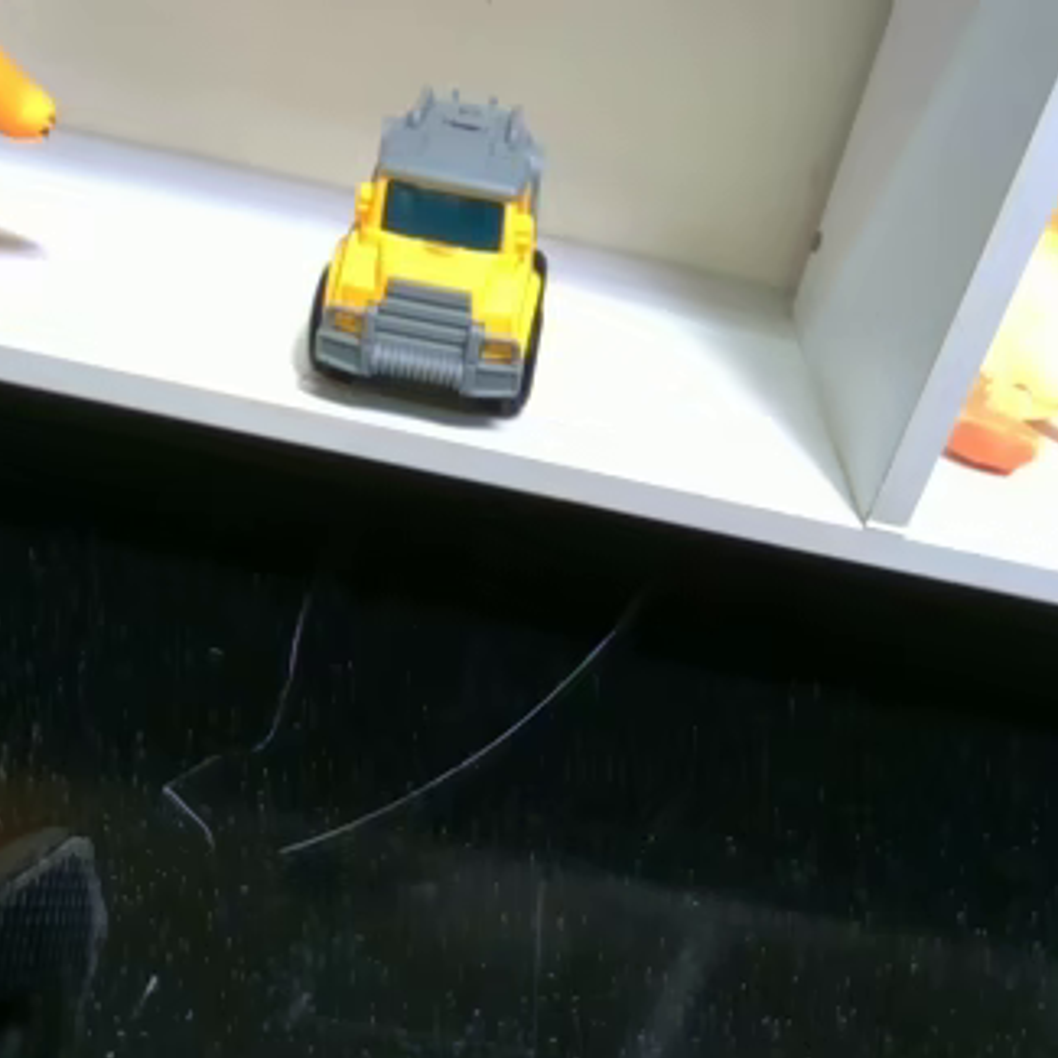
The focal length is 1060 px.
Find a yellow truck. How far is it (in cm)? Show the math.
Location: (437, 275)
Opposite edges: (413, 386), (475, 107)
Size in pixels = √((475 − 413)² + (386 − 107)²) = 286 px
Physical size ≈ 8.0 cm
Depth = focal length × physical size ÷ size in pixels = 1060 × 8.0 ÷ 286 = 29.7 cm
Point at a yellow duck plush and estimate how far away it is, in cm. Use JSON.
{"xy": [1053, 375], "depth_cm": 35.2}
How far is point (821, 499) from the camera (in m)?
0.306
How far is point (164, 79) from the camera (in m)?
0.431
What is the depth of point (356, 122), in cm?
43.2
